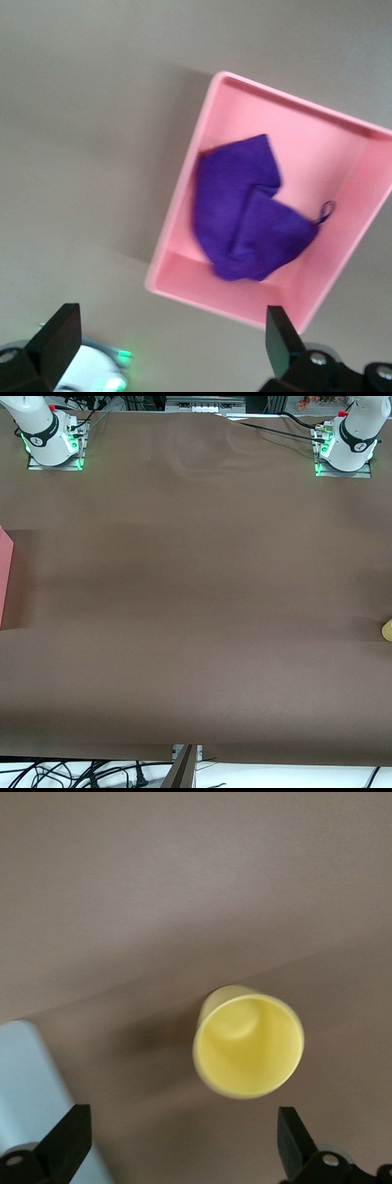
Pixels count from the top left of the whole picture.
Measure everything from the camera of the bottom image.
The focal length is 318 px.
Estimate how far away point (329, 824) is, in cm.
26.5
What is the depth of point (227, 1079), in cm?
24.2
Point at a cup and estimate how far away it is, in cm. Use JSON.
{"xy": [247, 1046], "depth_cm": 28.6}
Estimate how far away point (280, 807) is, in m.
0.259
